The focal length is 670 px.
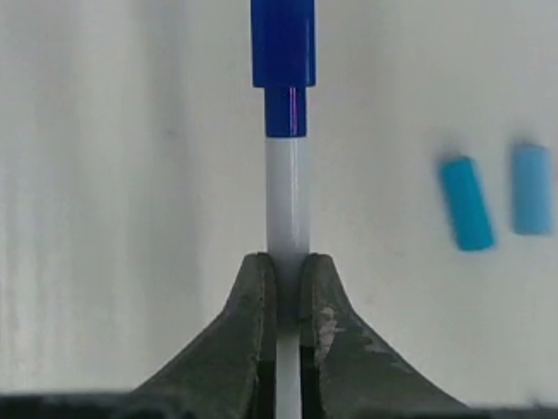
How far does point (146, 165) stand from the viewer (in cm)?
20.0

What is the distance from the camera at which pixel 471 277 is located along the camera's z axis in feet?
0.74

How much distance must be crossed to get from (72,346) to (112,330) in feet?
0.04

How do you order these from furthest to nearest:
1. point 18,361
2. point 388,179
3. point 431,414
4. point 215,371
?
point 388,179 > point 18,361 > point 215,371 > point 431,414

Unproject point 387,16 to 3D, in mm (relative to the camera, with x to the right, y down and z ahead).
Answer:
(35, -63, 216)

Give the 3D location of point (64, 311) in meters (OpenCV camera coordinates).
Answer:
(-0.062, 0.029, 0.196)

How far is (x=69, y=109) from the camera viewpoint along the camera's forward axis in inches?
7.64

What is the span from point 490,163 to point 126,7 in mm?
128

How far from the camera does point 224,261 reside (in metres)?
0.21

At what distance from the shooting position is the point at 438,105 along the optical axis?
22.1 cm

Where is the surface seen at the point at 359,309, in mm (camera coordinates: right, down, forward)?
(26, 32, 217)

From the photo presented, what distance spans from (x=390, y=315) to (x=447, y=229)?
3.4cm

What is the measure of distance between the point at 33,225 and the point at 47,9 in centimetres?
6.2

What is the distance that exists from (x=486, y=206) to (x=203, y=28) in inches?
4.34

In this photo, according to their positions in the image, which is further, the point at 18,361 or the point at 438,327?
the point at 438,327

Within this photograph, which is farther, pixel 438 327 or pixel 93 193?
pixel 438 327

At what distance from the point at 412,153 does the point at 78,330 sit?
0.385 feet

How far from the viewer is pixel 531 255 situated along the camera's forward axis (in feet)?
0.76

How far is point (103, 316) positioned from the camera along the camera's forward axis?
0.651ft

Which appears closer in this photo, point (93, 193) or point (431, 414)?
point (431, 414)

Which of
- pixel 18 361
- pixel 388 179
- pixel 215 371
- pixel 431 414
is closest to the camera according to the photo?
pixel 431 414

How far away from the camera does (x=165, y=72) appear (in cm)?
20.0

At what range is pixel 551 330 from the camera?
234 millimetres
